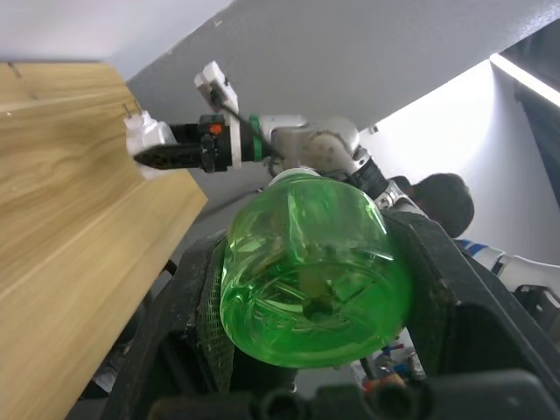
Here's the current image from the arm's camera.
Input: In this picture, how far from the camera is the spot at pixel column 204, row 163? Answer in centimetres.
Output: roughly 37.4cm
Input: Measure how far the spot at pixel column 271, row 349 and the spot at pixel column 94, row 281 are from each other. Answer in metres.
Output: roughly 0.300m
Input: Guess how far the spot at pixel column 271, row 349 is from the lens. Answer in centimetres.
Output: roughly 8.5cm
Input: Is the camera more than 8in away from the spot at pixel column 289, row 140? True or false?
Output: true
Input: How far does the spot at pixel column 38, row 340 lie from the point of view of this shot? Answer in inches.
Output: roughly 10.1in
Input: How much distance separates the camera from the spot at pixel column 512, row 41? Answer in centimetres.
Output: roughly 78.7cm
